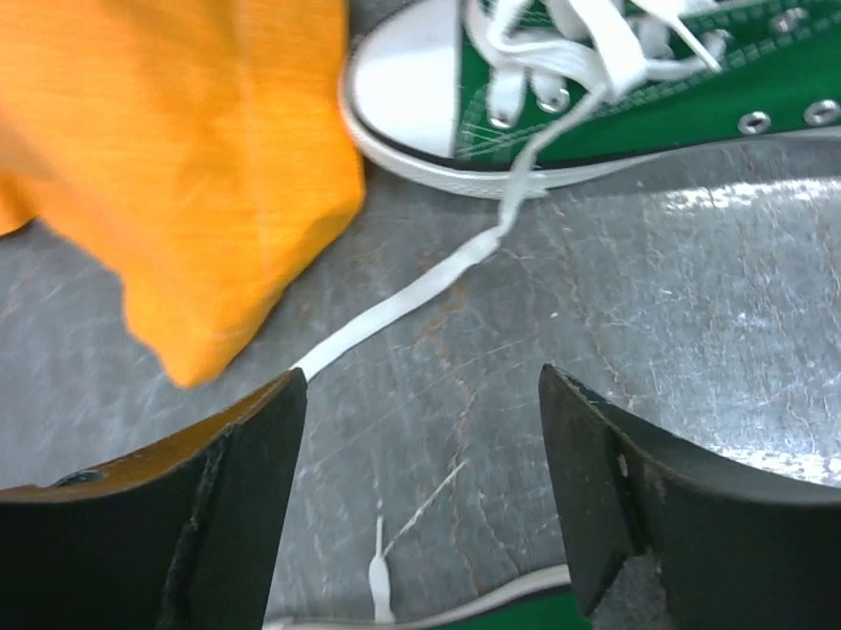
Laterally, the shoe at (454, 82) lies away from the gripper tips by 12 millimetres to the right.
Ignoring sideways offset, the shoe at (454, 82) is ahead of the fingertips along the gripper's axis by 109 millimetres.
